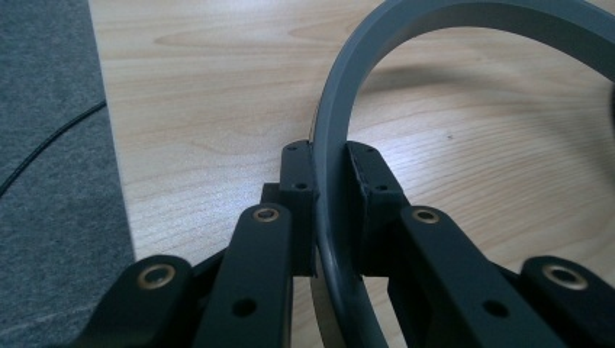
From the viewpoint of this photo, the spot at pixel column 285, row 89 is 17.7cm away.
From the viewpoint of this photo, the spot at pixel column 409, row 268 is 7.2cm away.
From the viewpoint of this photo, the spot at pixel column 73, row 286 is 62.9cm away.
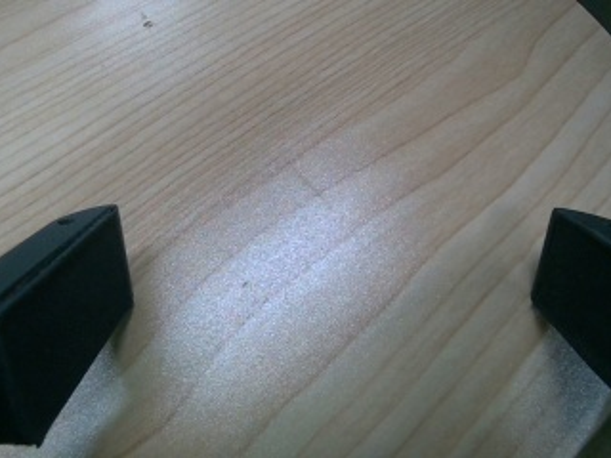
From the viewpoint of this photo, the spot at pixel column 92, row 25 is 12.8cm away.
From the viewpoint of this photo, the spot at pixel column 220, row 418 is 8.6cm away.
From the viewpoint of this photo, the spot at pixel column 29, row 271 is 6.0cm away.
